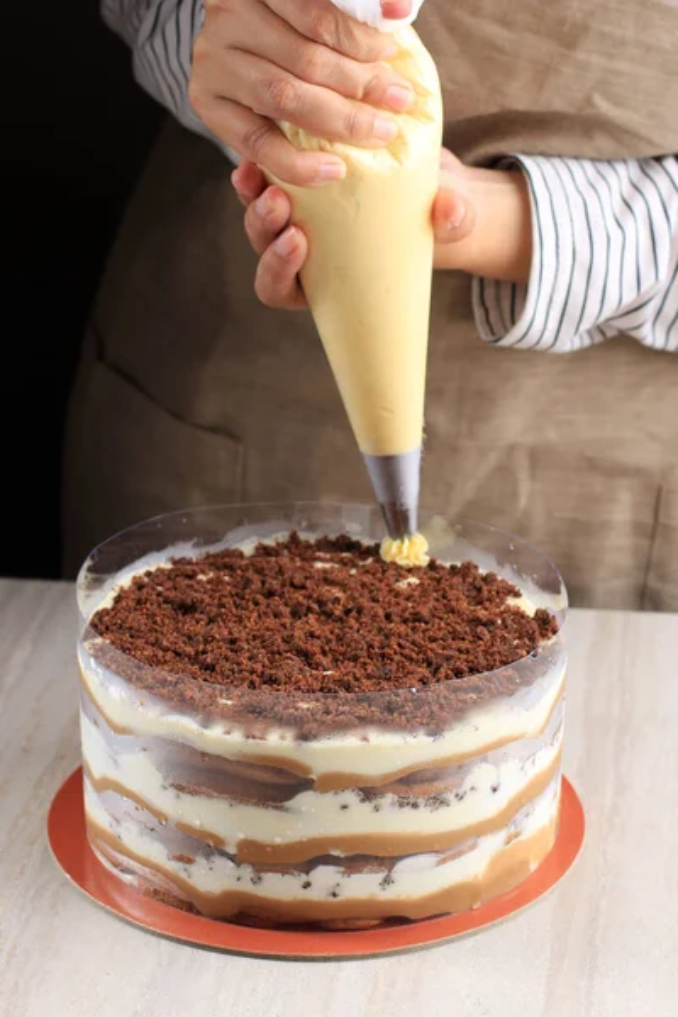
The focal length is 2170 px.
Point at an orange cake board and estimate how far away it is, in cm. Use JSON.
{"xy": [292, 941], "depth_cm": 84.1}
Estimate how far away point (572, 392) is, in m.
1.147
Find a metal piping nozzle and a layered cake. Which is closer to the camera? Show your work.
Metal piping nozzle: pixel (397, 490), depth ≈ 96.6 cm
Layered cake: pixel (321, 734), depth ≈ 82.0 cm
Depths: 82.0 < 96.6
Closer: layered cake
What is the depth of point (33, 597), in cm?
111.9
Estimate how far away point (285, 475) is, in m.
1.193
